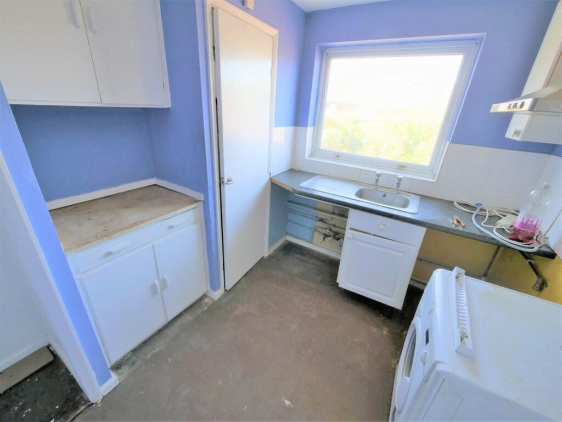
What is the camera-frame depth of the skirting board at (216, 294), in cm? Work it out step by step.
Edge pixels: (205, 294), (224, 293)
Physical span parallel to the image plane ~ 16.1 cm
Span in the image = sqrt((224 - 205)**2 + (294 - 293)**2) = 19 px
Focal length ~ 230 px
Distance from the camera = focal length * physical span / span in the image = 230 * 16.1 / 19 = 194.9 cm
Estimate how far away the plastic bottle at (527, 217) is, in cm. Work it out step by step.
Edge pixels: (546, 183), (519, 242)
Physical span parallel to the image plane ~ 36.4 cm
Span in the image = sqrt((546 - 519)**2 + (242 - 183)**2) = 65 px
Distance from the camera = focal length * physical span / span in the image = 230 * 36.4 / 65 = 128.8 cm
